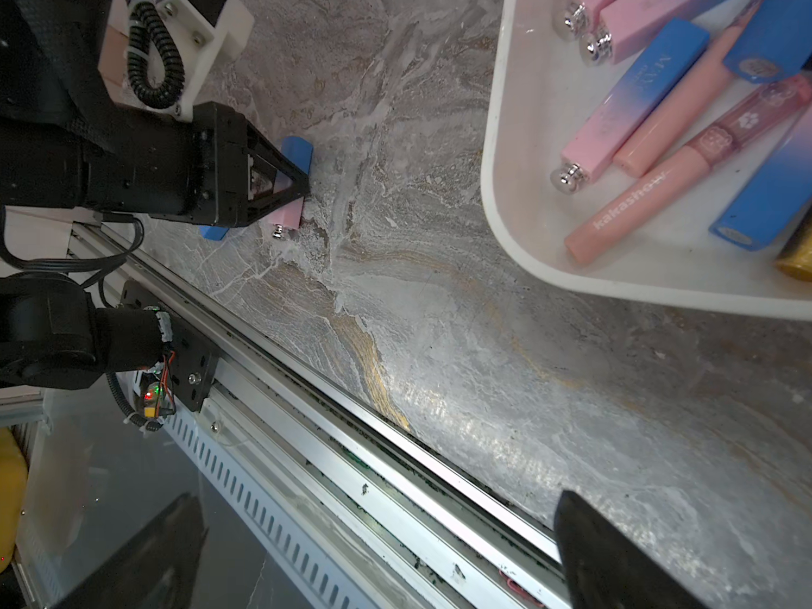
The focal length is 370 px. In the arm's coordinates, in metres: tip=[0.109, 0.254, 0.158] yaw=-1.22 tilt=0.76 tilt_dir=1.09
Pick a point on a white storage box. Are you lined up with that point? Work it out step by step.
White storage box: pixel (491, 153)
Going straight down, the gripper lands at: (517, 415)
Gap right in the picture ≈ 0.007 m, ignoring height (the point only appears left of the landing spot because of the viewpoint)
Gap up in the picture ≈ 0.122 m
Picture right, in the arm's axes = (cos(yaw), sin(yaw)) = (cos(-1.22), sin(-1.22)) = (0.344, -0.939)
Picture up, in the arm's axes = (-sin(yaw), cos(yaw)) = (0.939, 0.344)
Move = gap right * picture right + gap up * picture up = 0.007 * (0.344, -0.939) + 0.122 * (0.939, 0.344) = (0.117, 0.035) m
Goal = tip + move = (0.109, 0.254) + (0.117, 0.035) = (0.226, 0.289) m
Distance to move = sqrt(0.117^2 + 0.035^2) = 0.122 m
Lined up (within 0.02 m)? 0.122 >= 0.02, so no
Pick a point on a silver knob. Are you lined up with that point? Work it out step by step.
Silver knob: pixel (279, 233)
Going straight down, the gripper lands at: (517, 415)
Gap right in the picture ≈ -0.204 m
Gap up in the picture ≈ 0.130 m
Picture right, in the arm's axes = (cos(yaw), sin(yaw)) = (cos(-1.22), sin(-1.22)) = (0.344, -0.939)
Picture up, in the arm's axes = (-sin(yaw), cos(yaw)) = (0.939, 0.344)
Move = gap right * picture right + gap up * picture up = -0.204 * (0.344, -0.939) + 0.130 * (0.939, 0.344) = (0.052, 0.236) m
Goal = tip + move = (0.109, 0.254) + (0.052, 0.236) = (0.161, 0.490) m
Distance to move = sqrt(0.052^2 + 0.236^2) = 0.242 m
Lined up (within 0.02 m)? 0.242 >= 0.02, so no
